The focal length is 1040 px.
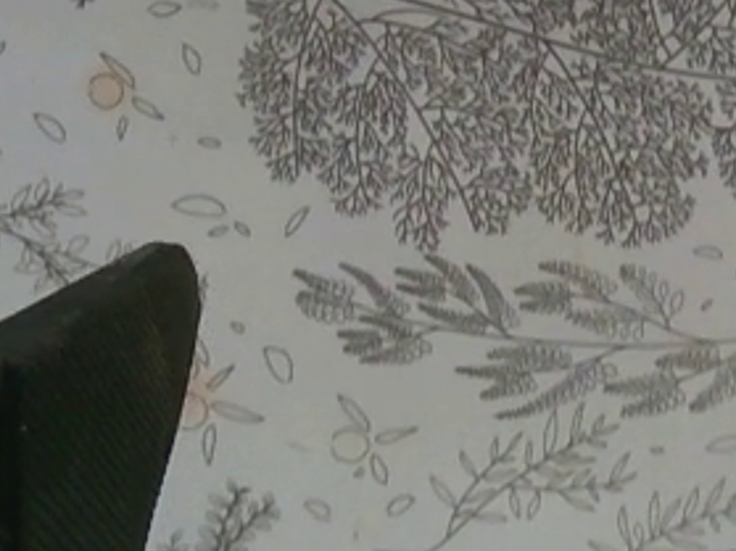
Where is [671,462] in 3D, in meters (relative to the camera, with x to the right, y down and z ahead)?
(0.070, 0.043, 0.238)

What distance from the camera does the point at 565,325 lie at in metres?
0.23

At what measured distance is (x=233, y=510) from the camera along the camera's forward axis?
0.24 m

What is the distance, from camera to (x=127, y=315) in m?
0.12

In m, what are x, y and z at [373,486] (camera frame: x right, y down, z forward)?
(0.002, 0.047, 0.241)

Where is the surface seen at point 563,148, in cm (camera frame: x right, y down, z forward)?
(4.4, -2.8, 22.7)

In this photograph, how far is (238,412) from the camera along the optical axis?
240 mm

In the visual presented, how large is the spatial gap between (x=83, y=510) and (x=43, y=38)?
5.59 inches

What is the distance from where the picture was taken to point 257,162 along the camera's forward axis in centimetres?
23.1

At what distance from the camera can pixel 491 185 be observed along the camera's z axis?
22.9 cm

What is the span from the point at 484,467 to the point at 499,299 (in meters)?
0.04

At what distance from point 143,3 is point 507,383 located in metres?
0.12

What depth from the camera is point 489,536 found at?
9.53 inches

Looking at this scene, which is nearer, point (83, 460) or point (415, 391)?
point (83, 460)

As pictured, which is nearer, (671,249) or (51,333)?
(51,333)

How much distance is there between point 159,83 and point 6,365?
0.14m

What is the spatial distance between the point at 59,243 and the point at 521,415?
10.9 cm

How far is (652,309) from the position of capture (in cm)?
23.2

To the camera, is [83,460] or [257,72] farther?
[257,72]

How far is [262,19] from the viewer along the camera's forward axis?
0.740 ft

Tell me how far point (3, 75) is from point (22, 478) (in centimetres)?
15.2
